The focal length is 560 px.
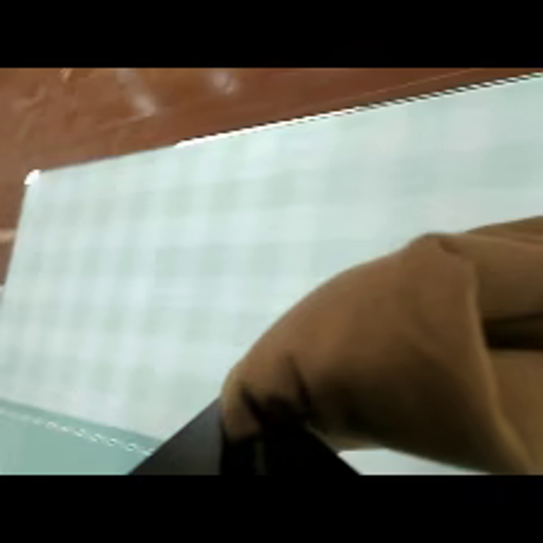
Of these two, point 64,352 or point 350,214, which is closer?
point 350,214

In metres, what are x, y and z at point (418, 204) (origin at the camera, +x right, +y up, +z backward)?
(0.169, 0.090, -0.514)

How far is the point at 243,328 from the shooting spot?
61.3 cm

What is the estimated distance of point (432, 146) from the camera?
524 mm

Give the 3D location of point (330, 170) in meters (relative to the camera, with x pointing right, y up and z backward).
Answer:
(0.100, 0.138, -0.585)

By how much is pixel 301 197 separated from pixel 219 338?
0.595 ft

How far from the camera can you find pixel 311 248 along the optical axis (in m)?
0.577

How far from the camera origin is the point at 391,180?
536 mm

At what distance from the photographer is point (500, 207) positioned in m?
0.466

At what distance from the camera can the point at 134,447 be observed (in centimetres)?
67.1

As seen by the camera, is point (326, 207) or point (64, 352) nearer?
point (326, 207)

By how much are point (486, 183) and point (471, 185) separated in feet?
0.039

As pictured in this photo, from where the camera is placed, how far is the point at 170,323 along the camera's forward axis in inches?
26.88

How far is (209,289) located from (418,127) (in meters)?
0.284

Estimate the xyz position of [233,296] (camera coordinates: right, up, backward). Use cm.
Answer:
(-0.2, 0.5, -63.0)

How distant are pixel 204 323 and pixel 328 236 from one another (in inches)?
7.07

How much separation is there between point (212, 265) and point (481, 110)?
322 millimetres

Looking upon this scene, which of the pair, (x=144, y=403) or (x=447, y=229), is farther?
(x=144, y=403)

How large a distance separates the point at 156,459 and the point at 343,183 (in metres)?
0.481

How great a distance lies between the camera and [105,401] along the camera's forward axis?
72.0 centimetres

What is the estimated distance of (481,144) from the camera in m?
0.496
